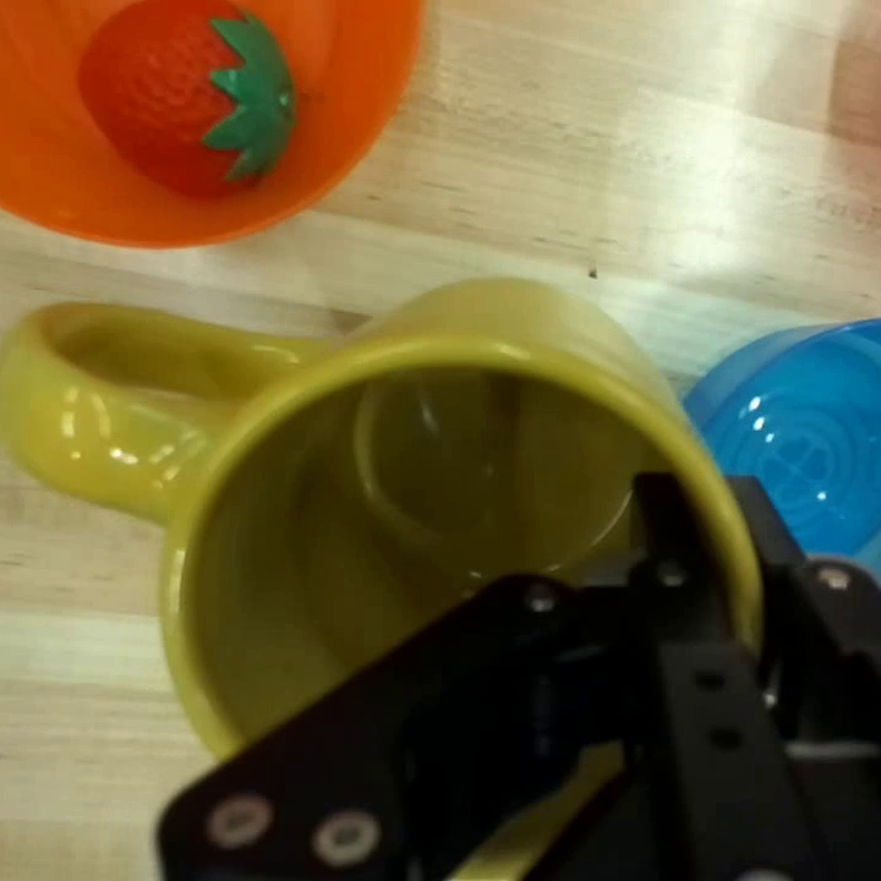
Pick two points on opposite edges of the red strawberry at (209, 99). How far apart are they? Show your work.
Physical span ≈ 4.6 cm
Edge pixels: (81, 99), (295, 99)
Span in pixels = 295 - 81 = 214 px
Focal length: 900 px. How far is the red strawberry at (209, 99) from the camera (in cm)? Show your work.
Distance = focal length * physical span / span in pixels = 900 * 4.6 / 214 = 19.3 cm
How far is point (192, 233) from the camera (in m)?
0.206
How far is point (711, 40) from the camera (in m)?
0.253
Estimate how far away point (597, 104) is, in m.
0.253
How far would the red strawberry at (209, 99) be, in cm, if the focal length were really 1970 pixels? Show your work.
Distance = focal length * physical span / span in pixels = 1970 * 4.6 / 214 = 42.3 cm
